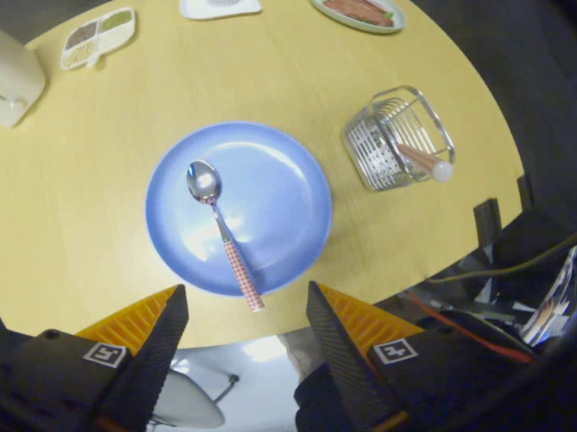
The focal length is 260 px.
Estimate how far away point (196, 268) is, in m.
0.250
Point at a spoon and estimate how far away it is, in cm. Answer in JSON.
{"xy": [203, 175], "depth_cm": 26.4}
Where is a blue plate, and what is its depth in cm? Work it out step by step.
Position in the image: (275, 189)
Edges: (146, 208), (331, 208)
Size in the image = 331 - 146 = 185 px
True size: about 19.2 cm
Depth = focal length * true size / size in the image = 260 * 19.2 / 185 = 27.0 cm
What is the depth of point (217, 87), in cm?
30.2
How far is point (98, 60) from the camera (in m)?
0.313
